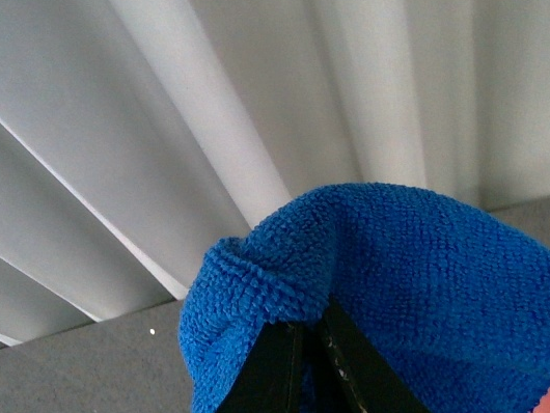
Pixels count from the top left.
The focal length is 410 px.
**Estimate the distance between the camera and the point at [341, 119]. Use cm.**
44.2 cm.

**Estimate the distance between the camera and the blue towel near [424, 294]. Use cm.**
11.3 cm.

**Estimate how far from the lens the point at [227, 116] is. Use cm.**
36.0 cm.

